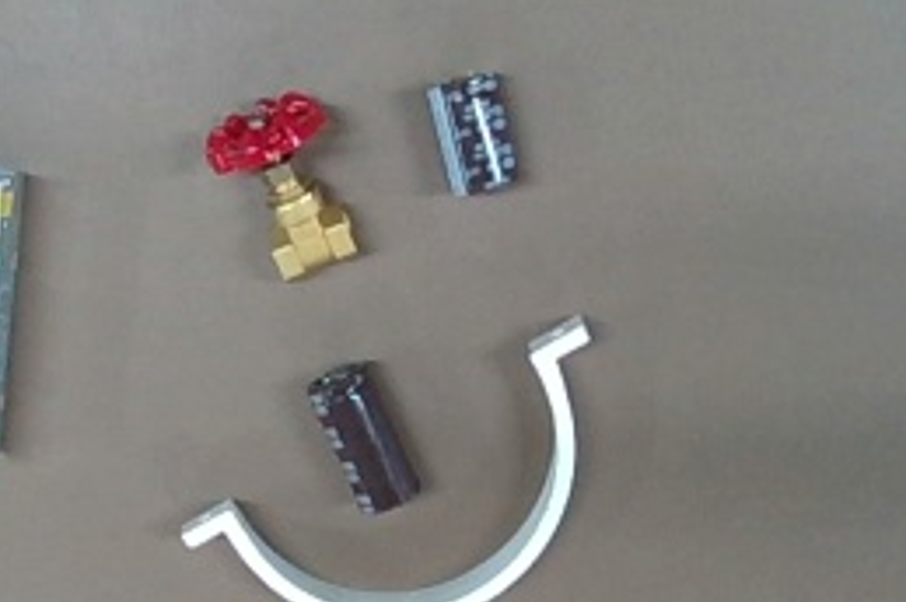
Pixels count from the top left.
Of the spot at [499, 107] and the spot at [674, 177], the spot at [499, 107] is higher.
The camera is 23.3 in above the tabletop.
